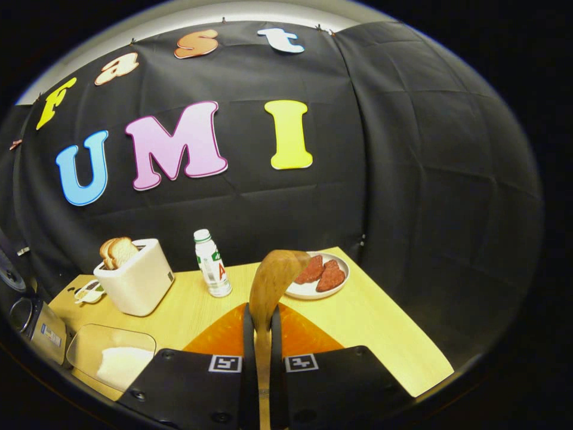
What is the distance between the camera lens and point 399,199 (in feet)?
2.31

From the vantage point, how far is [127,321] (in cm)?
29.3

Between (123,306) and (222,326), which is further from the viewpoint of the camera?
(123,306)

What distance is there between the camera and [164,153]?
1.791 ft

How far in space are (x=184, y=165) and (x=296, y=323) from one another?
0.66m

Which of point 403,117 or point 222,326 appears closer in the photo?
point 222,326

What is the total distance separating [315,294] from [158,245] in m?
0.47

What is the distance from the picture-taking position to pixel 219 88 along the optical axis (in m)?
0.54

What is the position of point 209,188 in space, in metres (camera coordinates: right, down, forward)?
(-0.270, -0.109, 0.630)

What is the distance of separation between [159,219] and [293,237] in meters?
0.54

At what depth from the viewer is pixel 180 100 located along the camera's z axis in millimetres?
507

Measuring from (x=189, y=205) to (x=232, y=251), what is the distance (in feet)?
0.86

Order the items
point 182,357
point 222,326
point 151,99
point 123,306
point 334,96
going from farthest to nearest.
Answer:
point 334,96, point 151,99, point 123,306, point 222,326, point 182,357

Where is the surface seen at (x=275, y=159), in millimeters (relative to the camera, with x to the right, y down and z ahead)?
(-37, -231, 681)

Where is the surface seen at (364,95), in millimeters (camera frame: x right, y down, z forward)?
(394, -631, 676)

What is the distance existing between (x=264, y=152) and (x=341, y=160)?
0.33 meters

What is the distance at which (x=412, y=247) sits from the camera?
674mm

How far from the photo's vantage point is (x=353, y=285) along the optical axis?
0.44 metres

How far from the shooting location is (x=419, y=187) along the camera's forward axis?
614 mm

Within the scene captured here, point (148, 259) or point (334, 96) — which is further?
point (334, 96)

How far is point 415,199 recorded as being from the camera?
64.0 centimetres

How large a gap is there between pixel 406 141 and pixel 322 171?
0.40 metres

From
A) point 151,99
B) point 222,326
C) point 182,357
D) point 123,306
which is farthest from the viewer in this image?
point 151,99
